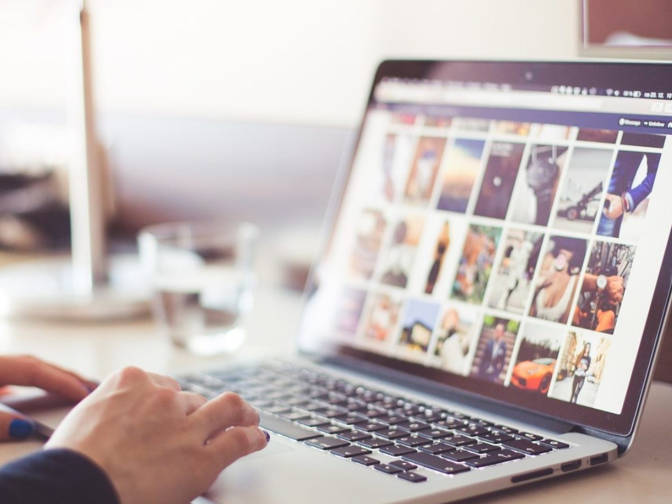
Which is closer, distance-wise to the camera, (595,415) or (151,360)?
(595,415)

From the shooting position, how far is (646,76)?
0.77 metres

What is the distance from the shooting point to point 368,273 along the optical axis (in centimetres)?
92

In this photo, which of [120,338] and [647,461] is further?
[120,338]

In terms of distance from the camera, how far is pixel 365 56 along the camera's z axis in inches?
50.0

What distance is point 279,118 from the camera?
4.56 ft

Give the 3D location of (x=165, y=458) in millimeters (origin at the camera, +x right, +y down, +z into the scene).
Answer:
(-104, 126, 603)

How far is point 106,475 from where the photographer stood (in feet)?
1.89

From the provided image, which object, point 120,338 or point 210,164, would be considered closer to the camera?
point 120,338

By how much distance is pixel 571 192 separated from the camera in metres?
0.79

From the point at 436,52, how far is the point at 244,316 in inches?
15.2

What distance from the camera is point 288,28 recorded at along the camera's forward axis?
1.36m

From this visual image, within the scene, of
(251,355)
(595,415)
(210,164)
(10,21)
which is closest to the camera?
(595,415)

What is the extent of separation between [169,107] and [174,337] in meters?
0.62

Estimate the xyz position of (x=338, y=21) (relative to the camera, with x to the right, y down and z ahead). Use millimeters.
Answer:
(3, -300, 1297)

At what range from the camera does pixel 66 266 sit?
1.34 meters

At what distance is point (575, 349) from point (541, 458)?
111mm

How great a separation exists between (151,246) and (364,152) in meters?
0.27

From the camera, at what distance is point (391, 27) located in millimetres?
1232

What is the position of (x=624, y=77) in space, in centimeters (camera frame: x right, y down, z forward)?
(22, -13, 78)

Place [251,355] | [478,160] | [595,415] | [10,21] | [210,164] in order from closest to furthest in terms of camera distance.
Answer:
[595,415]
[478,160]
[251,355]
[210,164]
[10,21]

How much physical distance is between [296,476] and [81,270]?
2.38 ft

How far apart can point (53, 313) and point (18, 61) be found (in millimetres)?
877
